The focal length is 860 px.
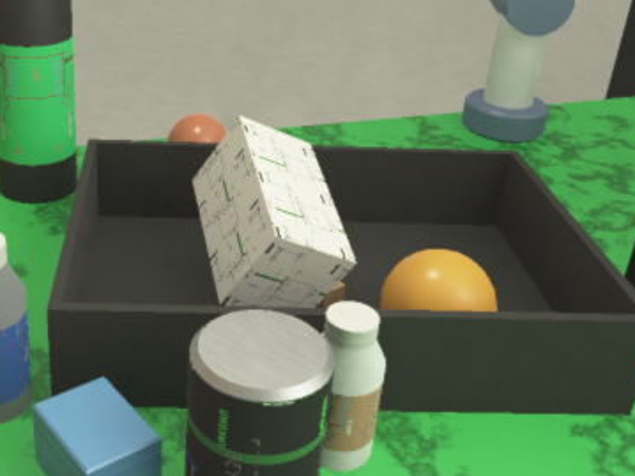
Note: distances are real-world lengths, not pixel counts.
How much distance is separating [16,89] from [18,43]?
0.042 metres

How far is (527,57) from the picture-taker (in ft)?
3.195

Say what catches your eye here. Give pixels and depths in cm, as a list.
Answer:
- can [255, 429]: 41.5 cm
- bottle [29, 48]: 69.5 cm
- box [269, 220]: 57.3 cm

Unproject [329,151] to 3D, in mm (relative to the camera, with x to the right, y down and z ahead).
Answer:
(10, -76, 754)

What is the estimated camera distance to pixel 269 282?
1.942 ft

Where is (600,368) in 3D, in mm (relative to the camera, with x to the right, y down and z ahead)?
(178, 83, 580)

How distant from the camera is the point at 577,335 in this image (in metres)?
0.563

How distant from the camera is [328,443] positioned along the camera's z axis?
0.513 meters

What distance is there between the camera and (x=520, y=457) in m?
0.554

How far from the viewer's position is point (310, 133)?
977 mm

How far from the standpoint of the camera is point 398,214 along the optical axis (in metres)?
0.796

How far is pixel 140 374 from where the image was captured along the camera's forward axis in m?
0.534
